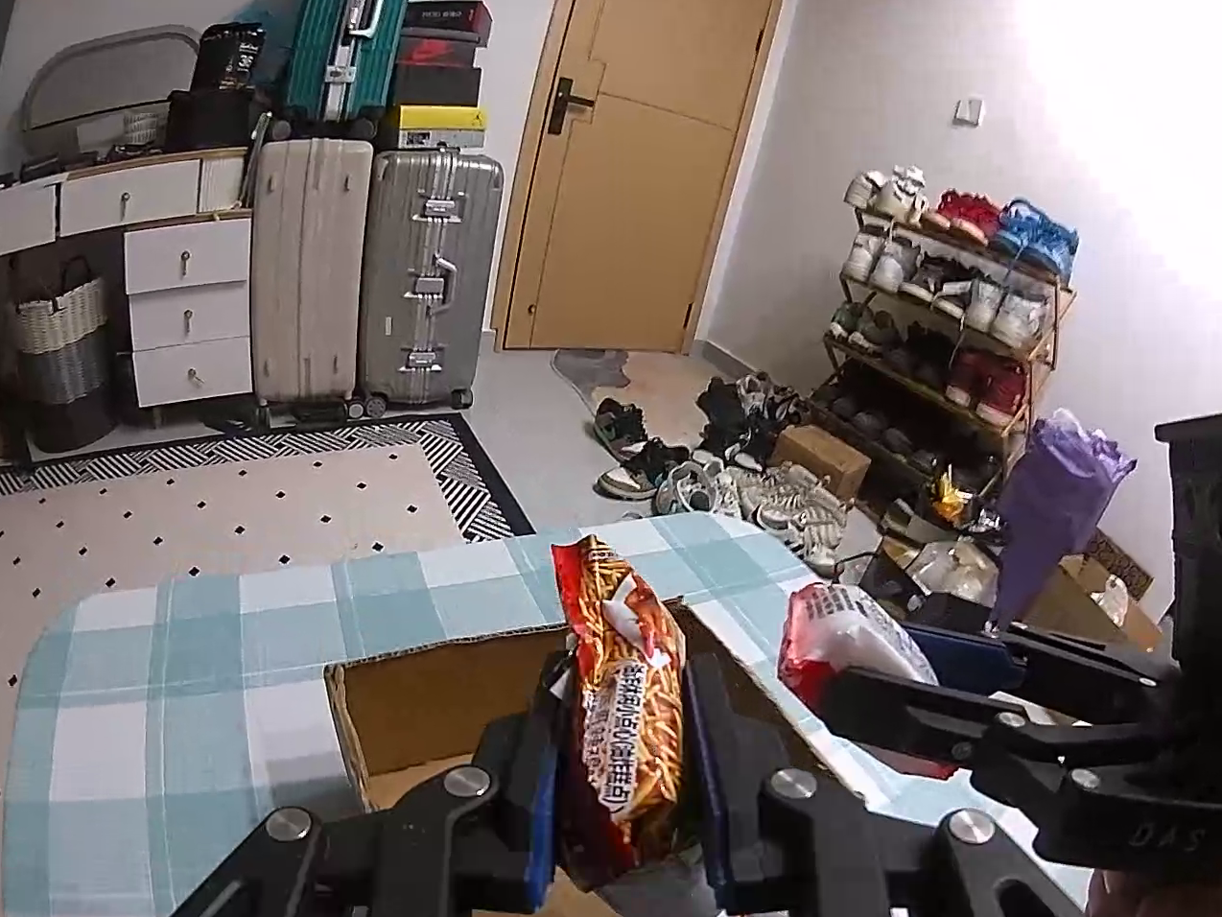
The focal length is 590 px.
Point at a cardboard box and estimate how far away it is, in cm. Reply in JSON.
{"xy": [825, 454], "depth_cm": 177.3}
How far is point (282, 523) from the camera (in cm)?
128.7
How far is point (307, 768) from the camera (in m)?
0.326
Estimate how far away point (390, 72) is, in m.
1.231
